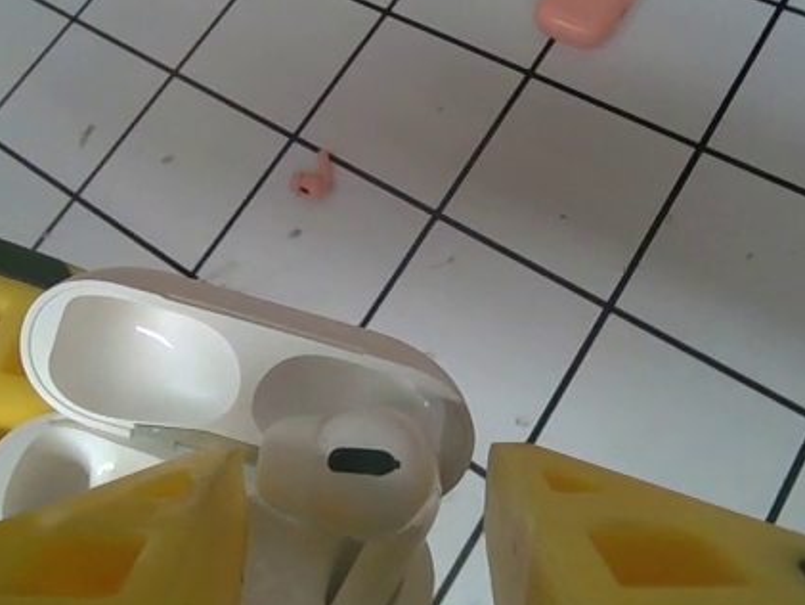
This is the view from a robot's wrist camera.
Moving straight at a fixed speed, which of the tiny pink earbud near (x=310, y=179) or the white earbud near (x=350, y=468) would take the camera fewer seconds to touch?
the white earbud

If they were exactly equal in size, which would fill more of the frame: the white earbud near (x=350, y=468) or the tiny pink earbud near (x=310, y=179)?
the white earbud

If this photo were turned upside down, which would then appear lower in it: the white earbud near (x=350, y=468) or the tiny pink earbud near (x=310, y=179)?
the tiny pink earbud

